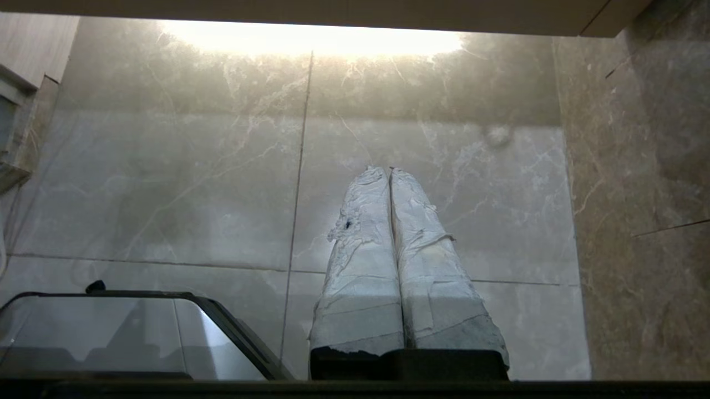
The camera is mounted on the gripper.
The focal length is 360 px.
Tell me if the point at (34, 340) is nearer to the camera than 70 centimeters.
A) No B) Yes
B
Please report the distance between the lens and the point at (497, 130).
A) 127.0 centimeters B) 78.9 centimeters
B
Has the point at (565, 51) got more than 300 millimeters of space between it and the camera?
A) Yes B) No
A
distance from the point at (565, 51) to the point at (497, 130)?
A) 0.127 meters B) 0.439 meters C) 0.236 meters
C
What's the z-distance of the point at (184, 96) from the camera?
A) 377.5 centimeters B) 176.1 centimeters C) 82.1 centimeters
C
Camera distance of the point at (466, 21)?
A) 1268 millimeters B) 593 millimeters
B
